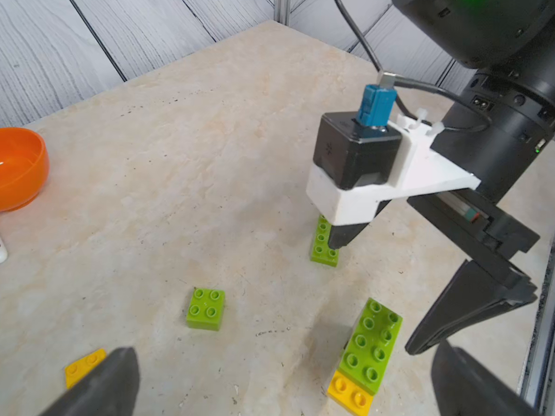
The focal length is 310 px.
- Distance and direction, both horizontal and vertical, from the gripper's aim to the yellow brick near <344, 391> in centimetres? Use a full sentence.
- The horizontal and vertical correction to target the yellow brick near <344, 391> is 4.7 centimeters to the right and 14.1 centimeters down.
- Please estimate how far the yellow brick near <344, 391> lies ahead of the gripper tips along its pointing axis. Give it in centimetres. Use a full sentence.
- In the gripper's forward direction, the gap from the tips to the yellow brick near <344, 391> measures 7.5 centimeters.
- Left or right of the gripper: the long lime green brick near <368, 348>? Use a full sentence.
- Measured against the claw, the long lime green brick near <368, 348> lies right.
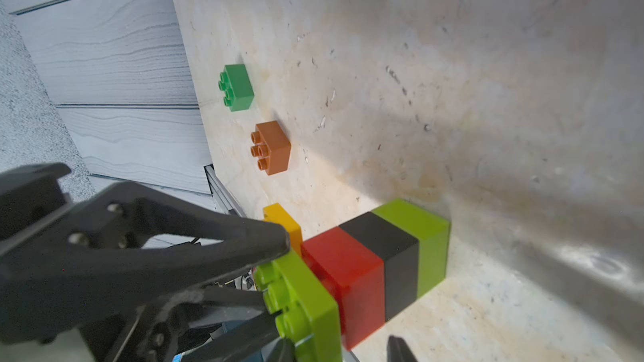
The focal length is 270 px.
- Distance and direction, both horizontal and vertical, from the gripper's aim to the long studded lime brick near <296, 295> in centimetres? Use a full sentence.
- The horizontal and vertical correction to target the long studded lime brick near <296, 295> is 1.6 centimeters to the left and 2.0 centimeters up.
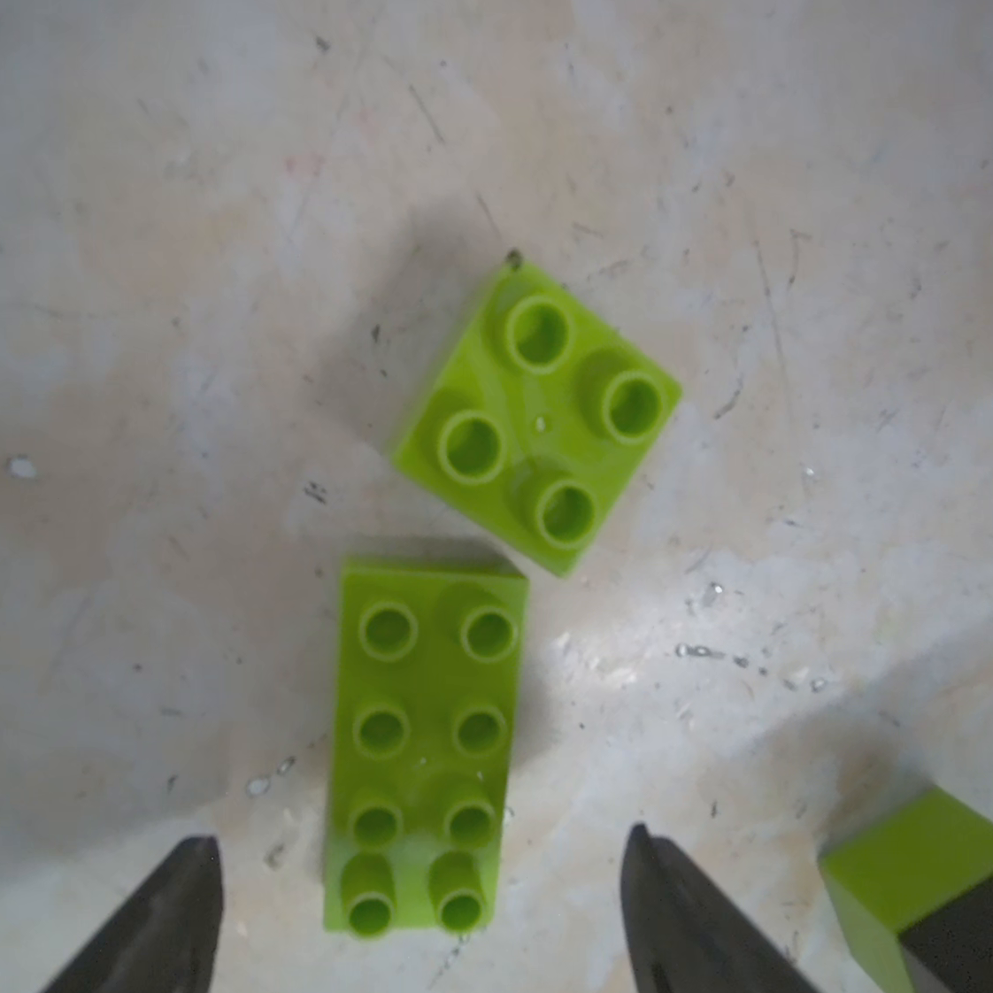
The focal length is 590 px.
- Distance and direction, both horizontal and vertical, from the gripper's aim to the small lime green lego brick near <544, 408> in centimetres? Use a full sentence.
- The horizontal and vertical correction to target the small lime green lego brick near <544, 408> is 1.8 centimeters to the right and 6.4 centimeters up.
